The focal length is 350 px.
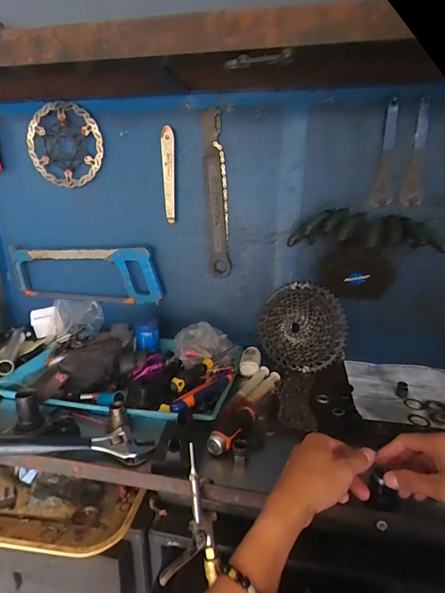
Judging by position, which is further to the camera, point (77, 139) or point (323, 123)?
point (77, 139)

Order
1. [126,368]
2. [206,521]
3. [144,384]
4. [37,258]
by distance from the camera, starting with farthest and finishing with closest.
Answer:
1. [37,258]
2. [126,368]
3. [144,384]
4. [206,521]

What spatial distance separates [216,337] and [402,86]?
597mm

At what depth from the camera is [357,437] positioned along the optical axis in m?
0.574

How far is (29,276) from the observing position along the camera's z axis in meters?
0.912

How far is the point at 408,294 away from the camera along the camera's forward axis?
2.453 feet

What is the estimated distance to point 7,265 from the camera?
926 millimetres

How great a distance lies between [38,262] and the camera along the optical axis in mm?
893

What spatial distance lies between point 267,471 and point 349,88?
67.9cm

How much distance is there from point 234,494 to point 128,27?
0.662 m

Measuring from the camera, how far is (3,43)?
1.789 ft

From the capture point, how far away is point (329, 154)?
2.240 feet

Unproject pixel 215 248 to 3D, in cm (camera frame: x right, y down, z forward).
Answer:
(-1.6, -10.9, 78.8)

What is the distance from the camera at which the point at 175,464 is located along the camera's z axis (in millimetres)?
480

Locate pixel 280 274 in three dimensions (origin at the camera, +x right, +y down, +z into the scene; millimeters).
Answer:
(130, -50, 788)

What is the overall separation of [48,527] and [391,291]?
2.510 feet

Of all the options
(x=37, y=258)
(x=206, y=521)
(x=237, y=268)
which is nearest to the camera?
(x=206, y=521)

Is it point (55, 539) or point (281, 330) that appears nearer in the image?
point (55, 539)

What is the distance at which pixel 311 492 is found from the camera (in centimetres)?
36.2

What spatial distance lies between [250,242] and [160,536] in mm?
567

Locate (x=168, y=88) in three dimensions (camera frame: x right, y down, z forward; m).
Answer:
(-0.108, -0.413, 0.693)

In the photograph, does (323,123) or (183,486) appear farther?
(323,123)

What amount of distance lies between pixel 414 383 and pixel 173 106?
749 millimetres
